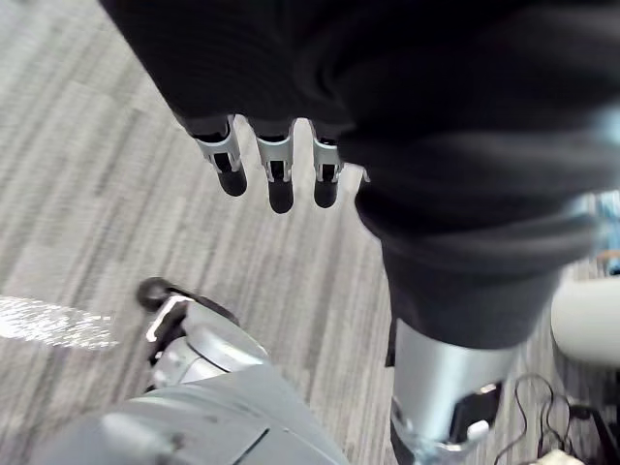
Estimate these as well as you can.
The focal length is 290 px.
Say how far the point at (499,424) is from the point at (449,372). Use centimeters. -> The direct distance between the point at (499,424) and the point at (449,372) works out to 115.8 centimeters.
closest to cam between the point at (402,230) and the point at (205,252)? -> Checking the point at (402,230) against the point at (205,252), the one with less depth is the point at (402,230).
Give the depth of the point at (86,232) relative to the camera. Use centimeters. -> The camera is separated from the point at (86,232) by 49.9 centimeters.
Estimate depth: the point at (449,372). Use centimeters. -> In this image, the depth of the point at (449,372) is roughly 8.1 centimeters.
